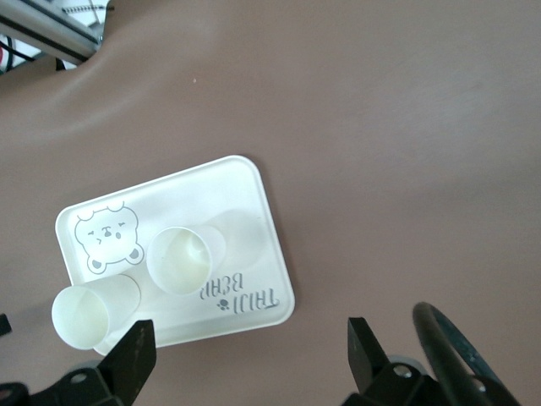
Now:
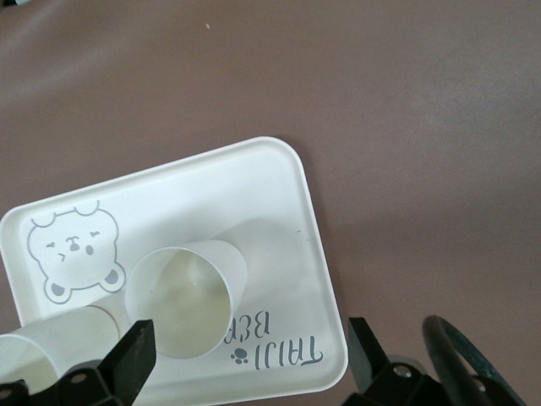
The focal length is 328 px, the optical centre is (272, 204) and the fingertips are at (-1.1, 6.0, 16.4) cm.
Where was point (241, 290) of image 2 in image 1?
[220, 257]
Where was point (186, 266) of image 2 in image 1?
[185, 241]
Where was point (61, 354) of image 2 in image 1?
[107, 300]
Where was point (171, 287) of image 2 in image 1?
[175, 256]
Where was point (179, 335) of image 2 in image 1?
[181, 284]
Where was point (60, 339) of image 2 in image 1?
[105, 292]
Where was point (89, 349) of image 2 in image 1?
[123, 300]
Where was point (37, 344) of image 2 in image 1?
[93, 291]
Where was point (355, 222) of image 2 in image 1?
[296, 210]
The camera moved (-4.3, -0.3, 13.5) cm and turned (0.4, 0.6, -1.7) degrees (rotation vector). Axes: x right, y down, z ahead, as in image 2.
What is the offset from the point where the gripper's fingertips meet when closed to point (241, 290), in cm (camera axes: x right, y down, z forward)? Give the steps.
Same point in image 1: (220, 257)
Lens distortion: small
With the camera's turn undone = (220, 257) rotated by (-0.4, -0.6, 1.7) degrees = (215, 258)
Parallax in y = 258 - 290 = -32 px
Pixels from centre = 258 - 204 = 54 px
Depth = (focal length · move down - pixels from centre · move ahead) / parallax = (328 · (-0.3) - 54 · 13.5) / (-32) = (-98.4 - 729) / (-32) = -827.4 / (-32) = 25.9 cm
Right of the camera = (x - centre x) · depth / focal length = (241 - 272) · 25.9 / 328 = -2.4 cm
Down from the camera = (y - centre y) · depth / focal length = (290 - 204) · 25.9 / 328 = 6.8 cm
From the fingertips = (right, down, depth) - fingertips = (-2.4, 6.8, 25.9) - (-1.1, 6.0, 16.4) = (-1.3, 0.8, 9.5) cm
Would the fingertips close on that exact spot? no
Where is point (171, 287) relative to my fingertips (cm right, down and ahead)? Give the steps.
Same point in image 1: (175, 256)
Lens distortion: small
With the camera's turn undone = (175, 256) rotated by (-0.4, -0.6, 1.7) degrees = (170, 256)
Parallax in y = 256 - 287 = -31 px
Pixels from centre = 256 - 204 = 52 px
Depth = (focal length · move down - pixels from centre · move ahead) / parallax = (328 · (-0.3) - 52 · 13.5) / (-31) = (-98.4 - 702) / (-31) = -800.4 / (-31) = 25.8 cm
Right of the camera = (x - centre x) · depth / focal length = (171 - 272) · 25.8 / 328 = -7.9 cm
Down from the camera = (y - centre y) · depth / focal length = (287 - 204) · 25.8 / 328 = 6.5 cm
From the fingertips = (right, down, depth) - fingertips = (-7.9, 6.5, 25.8) - (-1.1, 6.0, 16.4) = (-6.8, 0.5, 9.4) cm
Would the fingertips close on that exact spot? no
